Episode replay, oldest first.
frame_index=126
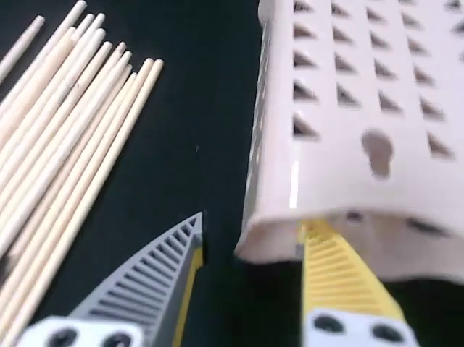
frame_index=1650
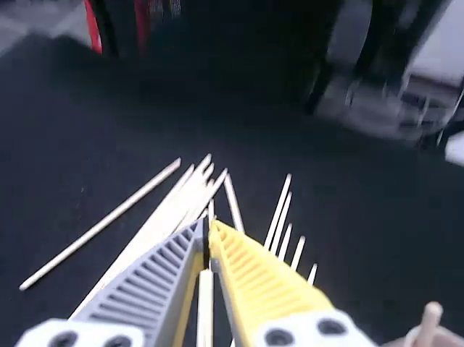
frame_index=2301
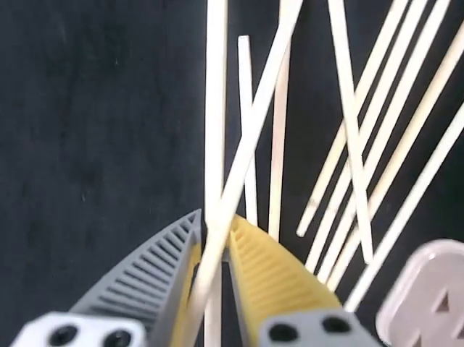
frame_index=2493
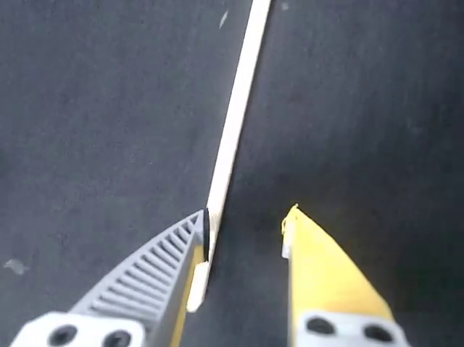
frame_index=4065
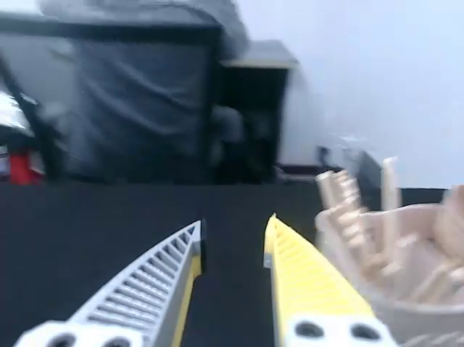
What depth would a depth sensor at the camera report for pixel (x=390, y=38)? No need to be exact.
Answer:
About 110 cm.
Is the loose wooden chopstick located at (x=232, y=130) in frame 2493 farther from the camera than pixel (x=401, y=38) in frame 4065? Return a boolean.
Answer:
False
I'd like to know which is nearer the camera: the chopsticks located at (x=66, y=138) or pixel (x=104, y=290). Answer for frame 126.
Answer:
Pixel (x=104, y=290).
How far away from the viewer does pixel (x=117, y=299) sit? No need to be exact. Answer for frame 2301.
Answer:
About 9 cm.
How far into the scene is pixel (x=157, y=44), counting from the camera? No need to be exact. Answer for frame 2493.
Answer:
About 14 cm.
